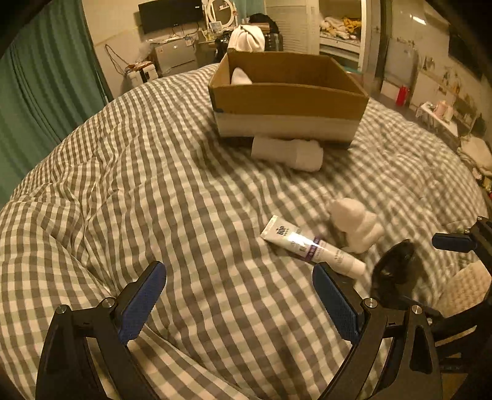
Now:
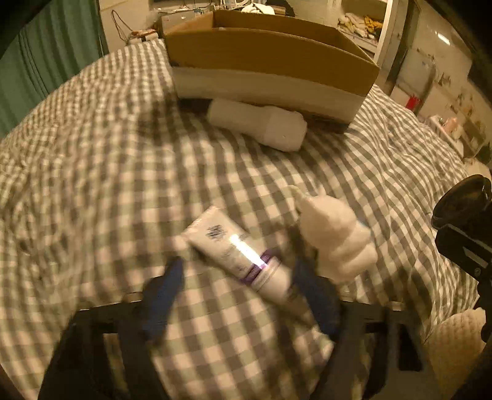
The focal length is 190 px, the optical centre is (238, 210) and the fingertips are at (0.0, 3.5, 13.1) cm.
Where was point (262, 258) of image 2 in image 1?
[314, 241]
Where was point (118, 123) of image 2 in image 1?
[174, 159]
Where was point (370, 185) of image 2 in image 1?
[373, 185]
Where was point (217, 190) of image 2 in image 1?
[274, 205]
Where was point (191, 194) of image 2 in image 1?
[260, 209]
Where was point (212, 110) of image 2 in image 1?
[253, 147]
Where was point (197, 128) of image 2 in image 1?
[245, 161]
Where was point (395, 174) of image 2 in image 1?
[391, 173]
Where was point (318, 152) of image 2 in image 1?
[332, 168]
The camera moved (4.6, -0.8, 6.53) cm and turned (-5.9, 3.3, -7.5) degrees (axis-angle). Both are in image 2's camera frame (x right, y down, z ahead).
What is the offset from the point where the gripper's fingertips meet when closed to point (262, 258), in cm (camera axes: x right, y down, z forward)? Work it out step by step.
In image 1: (314, 241)
Lens distortion: too large to triangulate
Estimated depth ≈ 11.4 cm
Right of the camera = (x - centre x) · depth / focal length = (262 - 238) · 11.4 / 190 = 1.4 cm
Down from the camera = (y - centre y) · depth / focal length = (258 - 210) · 11.4 / 190 = 2.9 cm
Offset = (right, down, depth) - fingertips = (1.4, 2.9, 11.4) - (0.0, 3.5, 13.1) = (1.4, -0.6, -1.7) cm
If I closed now, would that point be between the fingertips? maybe
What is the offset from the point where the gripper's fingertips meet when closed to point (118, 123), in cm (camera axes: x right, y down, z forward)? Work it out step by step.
In image 1: (174, 159)
Lens distortion: too large to triangulate
Estimated depth ≈ 16.4 cm
Right of the camera ≈ -13.4 cm
Down from the camera ≈ -9.8 cm
Offset = (right, down, depth) - fingertips = (-13.4, -9.8, 16.4) - (0.0, 3.5, 13.1) = (-13.4, -13.3, 3.3) cm
If I closed now, would that point be between the fingertips? no
